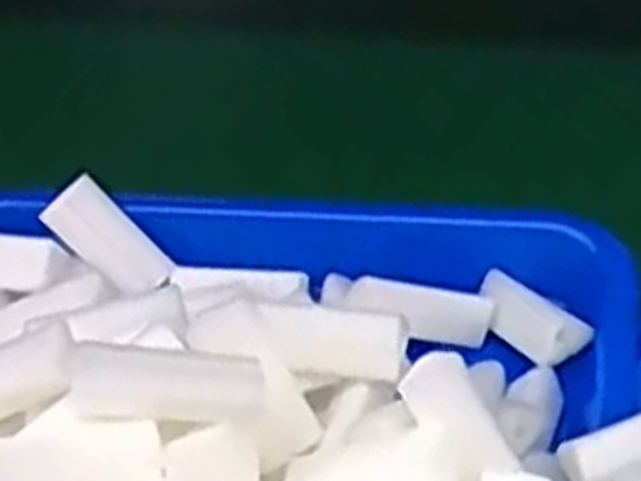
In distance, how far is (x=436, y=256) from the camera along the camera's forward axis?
0.448m

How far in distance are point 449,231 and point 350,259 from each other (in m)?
0.036

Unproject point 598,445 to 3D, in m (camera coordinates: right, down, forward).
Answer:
(0.074, 0.055, 0.344)

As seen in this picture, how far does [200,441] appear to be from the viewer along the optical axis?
0.323 meters

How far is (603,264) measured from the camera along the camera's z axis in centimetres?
41.1

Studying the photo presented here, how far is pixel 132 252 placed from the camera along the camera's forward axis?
0.472 meters

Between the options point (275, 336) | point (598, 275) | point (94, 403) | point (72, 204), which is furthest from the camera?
point (72, 204)

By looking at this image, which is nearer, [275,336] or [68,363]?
[68,363]

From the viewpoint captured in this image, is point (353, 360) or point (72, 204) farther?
point (72, 204)

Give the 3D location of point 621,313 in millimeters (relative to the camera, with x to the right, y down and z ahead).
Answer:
(93, 23, 400)

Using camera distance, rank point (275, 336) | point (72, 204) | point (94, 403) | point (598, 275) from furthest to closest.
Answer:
point (72, 204)
point (598, 275)
point (275, 336)
point (94, 403)

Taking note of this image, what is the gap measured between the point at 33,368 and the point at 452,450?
10.5cm

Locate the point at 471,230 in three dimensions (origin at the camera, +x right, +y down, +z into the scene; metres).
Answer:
(0.052, -0.004, 0.443)

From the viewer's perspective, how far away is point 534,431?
0.369 metres

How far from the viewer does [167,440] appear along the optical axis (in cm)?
32.7

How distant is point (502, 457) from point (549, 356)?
0.286 ft

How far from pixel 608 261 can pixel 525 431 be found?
0.241 ft

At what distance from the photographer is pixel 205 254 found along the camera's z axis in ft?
1.499

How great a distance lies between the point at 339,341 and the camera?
1.209 ft

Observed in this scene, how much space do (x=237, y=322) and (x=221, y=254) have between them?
0.102m

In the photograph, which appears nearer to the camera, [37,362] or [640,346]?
[37,362]

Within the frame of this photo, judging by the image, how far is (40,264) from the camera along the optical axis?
1.446 feet

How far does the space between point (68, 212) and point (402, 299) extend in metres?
0.121
